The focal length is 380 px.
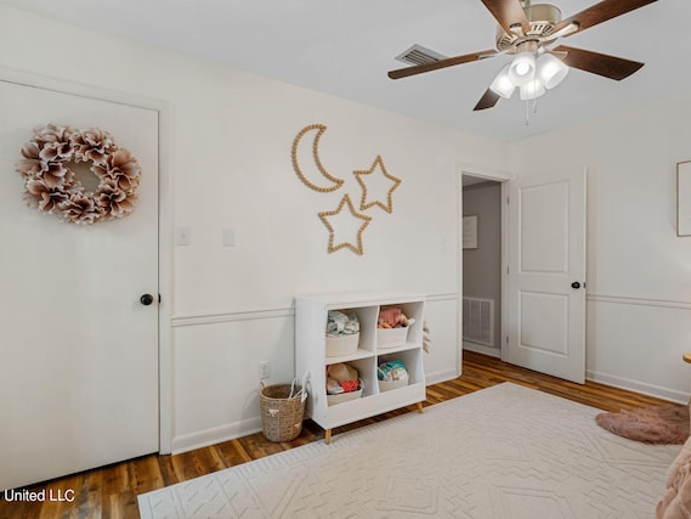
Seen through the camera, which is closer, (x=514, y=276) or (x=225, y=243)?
(x=225, y=243)

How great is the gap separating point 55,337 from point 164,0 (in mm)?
1741

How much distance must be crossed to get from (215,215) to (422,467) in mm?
1882

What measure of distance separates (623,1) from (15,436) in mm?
3174

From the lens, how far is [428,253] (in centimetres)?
339

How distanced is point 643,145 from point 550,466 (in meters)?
2.71

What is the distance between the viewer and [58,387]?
197 cm

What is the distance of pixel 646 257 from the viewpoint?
120 inches

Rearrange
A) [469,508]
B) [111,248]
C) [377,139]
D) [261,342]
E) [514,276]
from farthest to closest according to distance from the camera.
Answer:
[514,276], [377,139], [261,342], [111,248], [469,508]

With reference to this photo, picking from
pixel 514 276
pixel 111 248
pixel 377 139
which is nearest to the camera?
pixel 111 248

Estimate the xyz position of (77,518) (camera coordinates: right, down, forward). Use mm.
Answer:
(-1167, 1127, 1671)

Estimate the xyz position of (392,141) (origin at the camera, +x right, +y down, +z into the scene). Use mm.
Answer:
(401, -991, 3145)

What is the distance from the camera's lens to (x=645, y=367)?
3.05 meters

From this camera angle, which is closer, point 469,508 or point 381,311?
point 469,508

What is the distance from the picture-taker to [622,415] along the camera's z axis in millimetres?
2557

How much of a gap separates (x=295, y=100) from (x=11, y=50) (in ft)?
4.89

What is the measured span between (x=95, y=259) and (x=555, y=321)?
3.70 metres

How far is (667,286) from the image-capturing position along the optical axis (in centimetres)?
293

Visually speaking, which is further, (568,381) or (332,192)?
(568,381)

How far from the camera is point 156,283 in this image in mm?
2196

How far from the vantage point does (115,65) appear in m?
2.08

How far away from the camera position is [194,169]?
2296 mm

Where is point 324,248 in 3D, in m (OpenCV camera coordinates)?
(-0.15, -0.08, 2.79)
